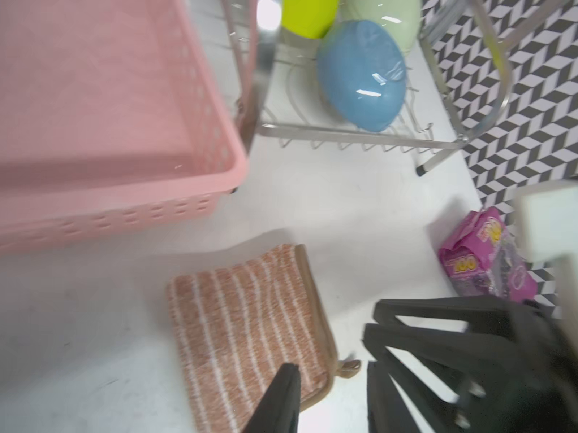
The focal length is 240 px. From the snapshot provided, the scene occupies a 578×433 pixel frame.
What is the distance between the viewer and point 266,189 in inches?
10.49

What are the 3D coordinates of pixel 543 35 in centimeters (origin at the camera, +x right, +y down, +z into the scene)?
(46.2, -30.8, 41.8)

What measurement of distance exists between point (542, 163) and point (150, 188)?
647 millimetres

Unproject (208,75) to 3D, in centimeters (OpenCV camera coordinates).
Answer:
(-5.8, -9.7, 18.3)

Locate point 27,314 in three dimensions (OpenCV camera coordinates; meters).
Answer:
(-0.162, 0.057, 0.160)

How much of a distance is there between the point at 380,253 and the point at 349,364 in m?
0.136

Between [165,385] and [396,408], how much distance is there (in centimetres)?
17.4

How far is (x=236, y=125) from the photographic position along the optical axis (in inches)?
7.16

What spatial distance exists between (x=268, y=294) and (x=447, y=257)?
281 mm

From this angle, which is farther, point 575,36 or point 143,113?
point 575,36

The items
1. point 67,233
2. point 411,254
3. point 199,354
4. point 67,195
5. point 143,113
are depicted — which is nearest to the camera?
point 67,195

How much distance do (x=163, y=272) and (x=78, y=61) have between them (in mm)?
183

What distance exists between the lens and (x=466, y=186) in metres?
0.461

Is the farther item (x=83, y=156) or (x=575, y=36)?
(x=575, y=36)

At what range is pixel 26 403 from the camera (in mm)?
148

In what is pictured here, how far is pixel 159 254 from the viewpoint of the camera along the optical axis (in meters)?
0.202

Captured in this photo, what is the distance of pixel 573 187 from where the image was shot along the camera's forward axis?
0.292 feet

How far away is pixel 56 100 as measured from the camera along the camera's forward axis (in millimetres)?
202

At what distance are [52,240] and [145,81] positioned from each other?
0.503ft

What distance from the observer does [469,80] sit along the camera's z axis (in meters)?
0.521

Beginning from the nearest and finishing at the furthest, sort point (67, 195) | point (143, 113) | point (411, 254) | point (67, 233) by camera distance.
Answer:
1. point (67, 195)
2. point (67, 233)
3. point (143, 113)
4. point (411, 254)

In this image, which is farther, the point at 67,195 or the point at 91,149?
the point at 91,149

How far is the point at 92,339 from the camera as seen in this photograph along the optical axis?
0.168 meters
